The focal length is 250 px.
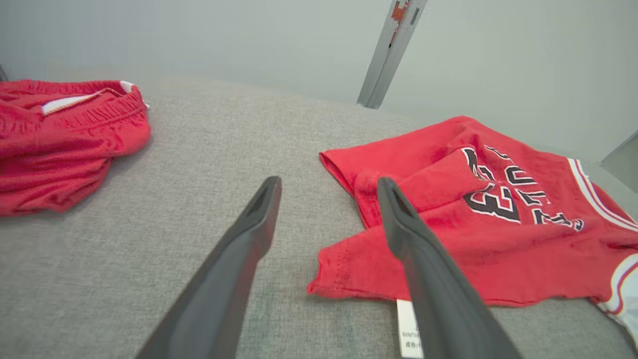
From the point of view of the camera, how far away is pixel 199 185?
0.653 feet

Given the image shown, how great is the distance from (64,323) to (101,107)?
0.161 meters

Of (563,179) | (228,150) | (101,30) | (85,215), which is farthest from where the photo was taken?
(101,30)

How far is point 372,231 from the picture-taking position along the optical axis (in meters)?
0.166

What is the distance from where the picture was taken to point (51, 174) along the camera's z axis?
0.151 m

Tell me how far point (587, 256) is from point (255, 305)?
0.322 meters

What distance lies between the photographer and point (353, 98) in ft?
2.276

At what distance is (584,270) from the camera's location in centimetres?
21.8

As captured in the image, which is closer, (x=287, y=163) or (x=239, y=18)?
(x=287, y=163)

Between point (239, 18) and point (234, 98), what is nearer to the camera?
point (234, 98)

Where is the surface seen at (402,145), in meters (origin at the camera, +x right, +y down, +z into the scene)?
(0.103, -0.031, 0.295)

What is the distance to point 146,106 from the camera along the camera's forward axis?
9.52 inches

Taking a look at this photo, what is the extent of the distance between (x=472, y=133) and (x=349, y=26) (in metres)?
0.415

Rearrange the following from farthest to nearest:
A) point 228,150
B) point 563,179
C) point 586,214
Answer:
1. point 563,179
2. point 586,214
3. point 228,150

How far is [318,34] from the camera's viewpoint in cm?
57.8

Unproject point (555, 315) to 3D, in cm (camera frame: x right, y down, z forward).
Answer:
(19.4, 11.8, 18.7)

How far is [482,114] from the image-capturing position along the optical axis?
747 mm

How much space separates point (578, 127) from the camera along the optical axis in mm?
792

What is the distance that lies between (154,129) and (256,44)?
437mm

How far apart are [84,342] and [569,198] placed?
1.567ft

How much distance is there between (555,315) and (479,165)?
16.8cm

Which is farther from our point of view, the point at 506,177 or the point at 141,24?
the point at 141,24

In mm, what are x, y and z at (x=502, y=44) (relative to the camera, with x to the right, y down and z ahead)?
(475, -327, 608)
